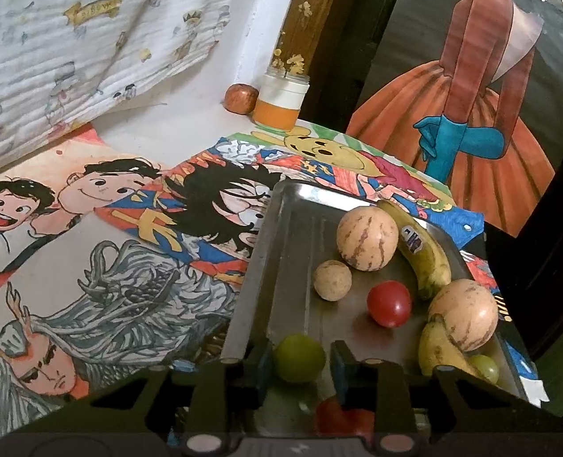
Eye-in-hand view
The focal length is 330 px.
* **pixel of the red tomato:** <388, 304>
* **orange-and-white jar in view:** Yes.
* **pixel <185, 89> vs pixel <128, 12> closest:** Pixel <128, 12>.
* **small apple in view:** Yes.
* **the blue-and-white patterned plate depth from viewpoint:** Not visible.
